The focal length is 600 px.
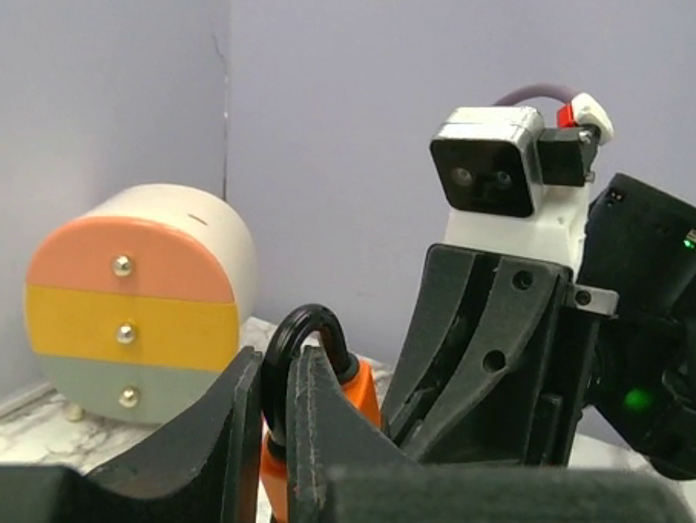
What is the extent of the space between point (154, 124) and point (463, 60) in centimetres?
41.3

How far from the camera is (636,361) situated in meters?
0.309

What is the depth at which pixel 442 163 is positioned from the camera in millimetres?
258

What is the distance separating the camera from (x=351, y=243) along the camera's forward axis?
35.64 inches

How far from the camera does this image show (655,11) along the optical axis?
2.174 ft

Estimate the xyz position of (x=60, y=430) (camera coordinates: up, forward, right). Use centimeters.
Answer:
(-19.1, 65.2, -32.6)

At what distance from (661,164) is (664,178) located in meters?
0.016

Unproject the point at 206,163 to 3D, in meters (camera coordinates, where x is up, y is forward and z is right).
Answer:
(0.151, 0.921, -0.219)

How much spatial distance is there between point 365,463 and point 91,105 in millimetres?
732

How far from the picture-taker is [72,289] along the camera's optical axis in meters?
0.597

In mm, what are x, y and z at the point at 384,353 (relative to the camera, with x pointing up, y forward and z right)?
(-142, 926, 54)

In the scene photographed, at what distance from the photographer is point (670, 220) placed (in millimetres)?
289

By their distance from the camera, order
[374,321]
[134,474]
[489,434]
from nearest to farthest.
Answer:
[134,474] < [489,434] < [374,321]

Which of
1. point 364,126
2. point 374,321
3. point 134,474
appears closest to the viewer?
point 134,474

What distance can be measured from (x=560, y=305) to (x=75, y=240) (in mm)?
497

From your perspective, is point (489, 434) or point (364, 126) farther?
point (364, 126)

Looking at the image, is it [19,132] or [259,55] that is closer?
[19,132]

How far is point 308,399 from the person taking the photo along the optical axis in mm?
104

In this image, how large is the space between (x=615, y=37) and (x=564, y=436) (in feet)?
1.917

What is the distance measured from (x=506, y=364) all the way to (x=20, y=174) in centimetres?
61.3

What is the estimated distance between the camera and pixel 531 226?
0.253 metres

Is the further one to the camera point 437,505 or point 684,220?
point 684,220

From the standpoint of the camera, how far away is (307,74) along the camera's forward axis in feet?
2.843
